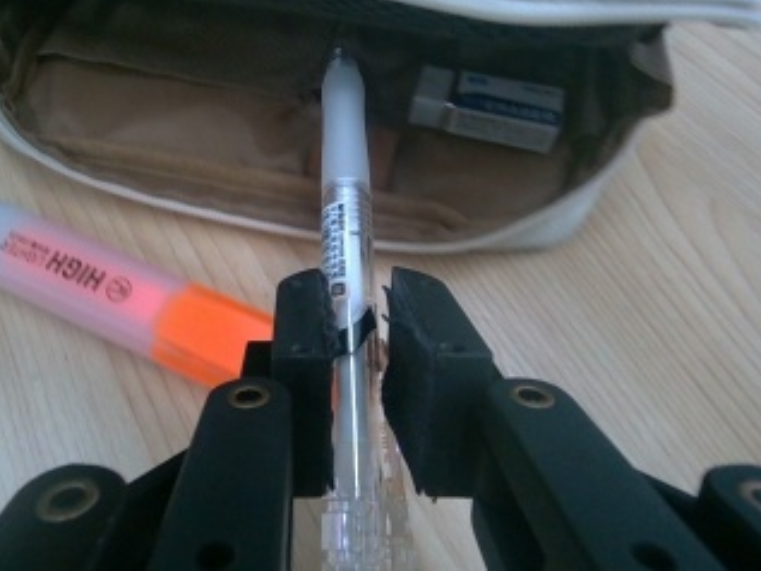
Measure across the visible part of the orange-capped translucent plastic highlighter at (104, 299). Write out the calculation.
Physical span ≈ 2.3 cm
Endpoints: (90, 330), (125, 256)
Apparent span = √((125 − 90)² + (330 − 256)²) = 82 px
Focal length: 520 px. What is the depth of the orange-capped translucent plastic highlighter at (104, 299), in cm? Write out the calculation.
Depth = focal length × physical span / apparent span = 520 × 2.3 / 82 = 14.6 cm
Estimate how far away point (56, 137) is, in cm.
18.1
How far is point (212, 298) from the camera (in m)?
0.143
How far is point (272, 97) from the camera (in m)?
0.177
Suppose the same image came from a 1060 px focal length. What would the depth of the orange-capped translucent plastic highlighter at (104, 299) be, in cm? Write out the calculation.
Depth = focal length × physical span / apparent span = 1060 × 2.3 / 82 = 29.7 cm
